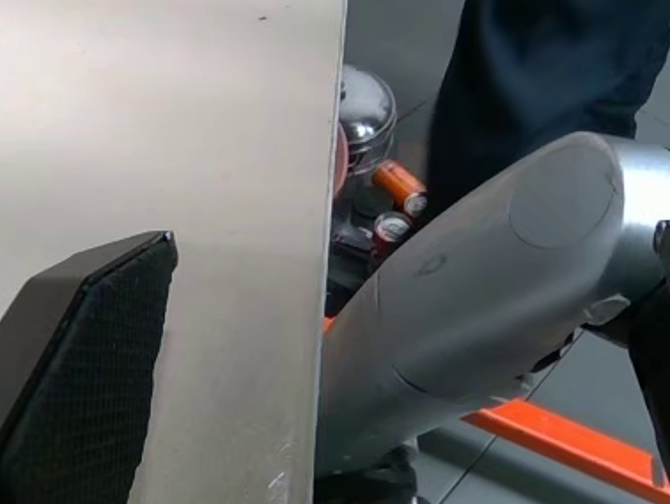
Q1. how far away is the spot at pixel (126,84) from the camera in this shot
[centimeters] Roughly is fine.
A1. About 15 centimeters.

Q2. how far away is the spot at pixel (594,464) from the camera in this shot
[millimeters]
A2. Approximately 802 millimeters.

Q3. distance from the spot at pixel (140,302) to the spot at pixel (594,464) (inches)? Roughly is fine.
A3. Looks like 32 inches.

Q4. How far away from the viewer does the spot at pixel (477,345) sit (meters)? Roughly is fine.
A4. The spot at pixel (477,345) sits about 0.36 meters away.

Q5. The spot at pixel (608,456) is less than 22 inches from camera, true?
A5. nope

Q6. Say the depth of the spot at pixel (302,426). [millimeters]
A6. The camera is 106 millimeters from the spot at pixel (302,426).

